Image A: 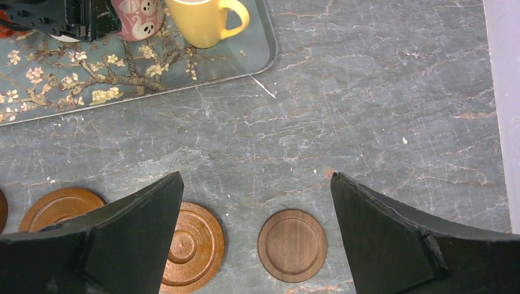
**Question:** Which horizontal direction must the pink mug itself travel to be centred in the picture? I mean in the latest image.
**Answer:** Right

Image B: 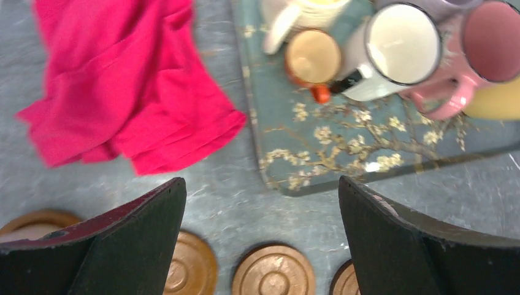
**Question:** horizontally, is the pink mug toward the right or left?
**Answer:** Right

